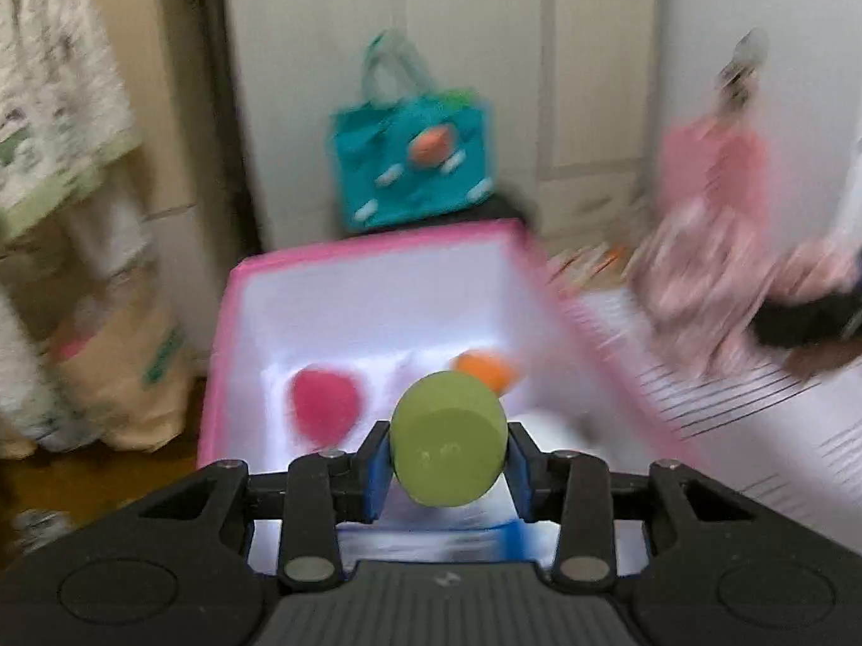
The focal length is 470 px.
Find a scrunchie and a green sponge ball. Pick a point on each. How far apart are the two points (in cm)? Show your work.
Scrunchie: pixel (710, 275), depth ≈ 13.3 cm
Green sponge ball: pixel (450, 439), depth ≈ 13.0 cm
Offset in the image plane ≈ 9.7 cm
Depth offset = 13.3 - 13.0 = 0.3 cm
Distance = √(offset in the image plane² + depth offset²) = √(9.7² + 0.3²) = 9.7 cm
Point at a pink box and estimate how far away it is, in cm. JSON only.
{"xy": [376, 250], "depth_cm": 33.4}
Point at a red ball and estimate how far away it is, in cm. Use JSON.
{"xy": [324, 399], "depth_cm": 30.9}
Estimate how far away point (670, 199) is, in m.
1.06
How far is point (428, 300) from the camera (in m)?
0.37
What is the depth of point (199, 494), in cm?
8.5
